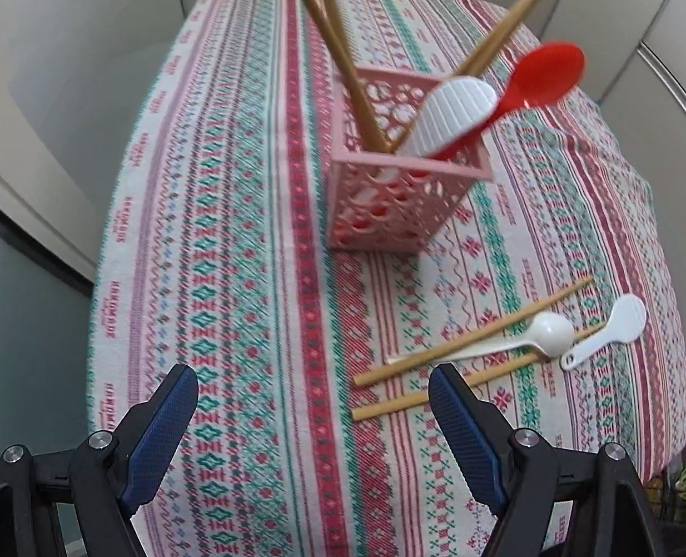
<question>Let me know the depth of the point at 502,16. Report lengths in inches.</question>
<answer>17.6 inches</answer>
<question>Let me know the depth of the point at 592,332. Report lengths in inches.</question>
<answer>9.4 inches</answer>
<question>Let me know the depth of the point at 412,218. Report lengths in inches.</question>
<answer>7.6 inches</answer>
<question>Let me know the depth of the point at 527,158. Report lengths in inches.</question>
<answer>11.7 inches</answer>
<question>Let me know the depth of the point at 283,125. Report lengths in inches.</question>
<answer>10.6 inches</answer>
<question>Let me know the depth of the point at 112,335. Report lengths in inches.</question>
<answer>7.5 inches</answer>
